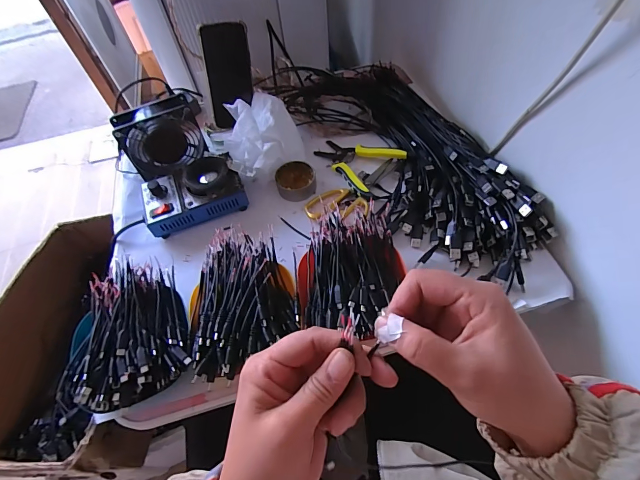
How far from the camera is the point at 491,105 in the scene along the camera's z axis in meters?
0.525

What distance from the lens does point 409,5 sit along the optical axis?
0.688 m

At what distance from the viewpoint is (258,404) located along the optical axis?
0.213 m

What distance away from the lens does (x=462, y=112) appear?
2.003ft

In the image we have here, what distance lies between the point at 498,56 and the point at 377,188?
240 mm

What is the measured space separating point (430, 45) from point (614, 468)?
0.672 meters

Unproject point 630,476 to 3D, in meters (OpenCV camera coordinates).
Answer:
(0.161, 0.122, 0.185)

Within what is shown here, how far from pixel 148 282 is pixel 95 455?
276 mm

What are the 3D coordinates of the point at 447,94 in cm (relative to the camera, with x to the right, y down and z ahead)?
(23.2, -26.5, 65.0)

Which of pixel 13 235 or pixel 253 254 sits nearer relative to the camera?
pixel 253 254

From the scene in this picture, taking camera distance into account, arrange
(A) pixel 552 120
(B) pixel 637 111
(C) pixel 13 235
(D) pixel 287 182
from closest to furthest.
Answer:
1. (B) pixel 637 111
2. (A) pixel 552 120
3. (D) pixel 287 182
4. (C) pixel 13 235

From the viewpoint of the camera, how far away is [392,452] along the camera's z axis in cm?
39.3

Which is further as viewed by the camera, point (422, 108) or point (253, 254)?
point (422, 108)

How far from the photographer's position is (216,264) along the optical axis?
0.458 m

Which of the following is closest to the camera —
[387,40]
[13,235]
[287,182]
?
[287,182]

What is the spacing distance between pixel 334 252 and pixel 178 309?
0.675 ft

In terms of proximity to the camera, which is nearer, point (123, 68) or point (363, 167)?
point (363, 167)

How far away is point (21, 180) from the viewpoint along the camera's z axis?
4.602 feet

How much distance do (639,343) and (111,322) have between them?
23.23 inches

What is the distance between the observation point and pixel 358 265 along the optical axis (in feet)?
1.439

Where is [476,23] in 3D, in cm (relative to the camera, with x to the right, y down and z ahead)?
(22.6, -31.3, 51.7)

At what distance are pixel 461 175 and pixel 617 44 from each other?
0.223 meters

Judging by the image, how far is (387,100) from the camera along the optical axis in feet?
2.108
